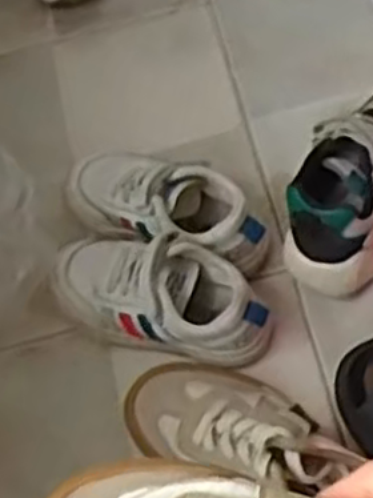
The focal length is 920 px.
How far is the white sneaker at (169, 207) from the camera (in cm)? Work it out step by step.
Edges: (67, 182), (271, 243)
Actual span parallel to the image plane ≈ 16.8 cm
Apparent span = √((271 - 67)² + (243 - 182)²) = 213 px
Distance from the camera = focal length · actual span / apparent span = 920 · 16.8 / 213 = 72.6 cm
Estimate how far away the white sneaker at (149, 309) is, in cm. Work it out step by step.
Edges: (52, 273), (272, 324)
Actual span parallel to the image plane ≈ 16.9 cm
Apparent span = √((272 - 52)² + (324 - 273)²) = 226 px
Distance from the camera = focal length · actual span / apparent span = 920 · 16.9 / 226 = 68.8 cm
